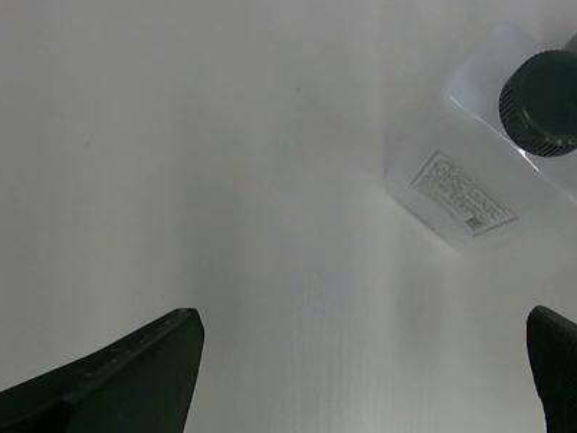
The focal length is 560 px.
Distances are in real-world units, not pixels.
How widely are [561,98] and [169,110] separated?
0.842 ft

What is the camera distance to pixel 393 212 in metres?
0.357

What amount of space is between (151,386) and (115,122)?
0.935 ft

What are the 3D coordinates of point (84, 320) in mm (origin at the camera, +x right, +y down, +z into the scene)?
(-124, 64, 356)

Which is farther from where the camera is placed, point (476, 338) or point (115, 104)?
point (115, 104)

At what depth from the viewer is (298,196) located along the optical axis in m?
0.361

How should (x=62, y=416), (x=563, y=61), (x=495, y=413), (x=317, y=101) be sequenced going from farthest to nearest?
(x=317, y=101)
(x=495, y=413)
(x=563, y=61)
(x=62, y=416)

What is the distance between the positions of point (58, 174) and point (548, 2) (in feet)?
1.129

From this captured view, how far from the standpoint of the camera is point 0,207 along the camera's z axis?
370 mm

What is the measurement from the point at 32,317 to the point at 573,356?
33.0cm

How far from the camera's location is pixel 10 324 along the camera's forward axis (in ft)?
1.174

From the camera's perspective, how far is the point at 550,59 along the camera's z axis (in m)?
0.184

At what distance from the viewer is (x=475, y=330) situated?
34.2cm

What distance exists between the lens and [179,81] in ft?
1.238

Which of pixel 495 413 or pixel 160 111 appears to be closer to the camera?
pixel 495 413

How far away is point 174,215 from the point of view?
363 millimetres

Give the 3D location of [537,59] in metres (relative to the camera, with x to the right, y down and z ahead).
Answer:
(0.085, -0.054, 0.185)

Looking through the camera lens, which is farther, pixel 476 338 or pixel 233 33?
pixel 233 33

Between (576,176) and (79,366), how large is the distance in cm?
17.1

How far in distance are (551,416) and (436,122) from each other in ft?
0.425

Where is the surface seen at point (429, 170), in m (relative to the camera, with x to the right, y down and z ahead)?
(0.068, -0.022, 0.267)

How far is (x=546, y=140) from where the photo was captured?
0.596ft

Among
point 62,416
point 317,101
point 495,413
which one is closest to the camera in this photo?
point 62,416
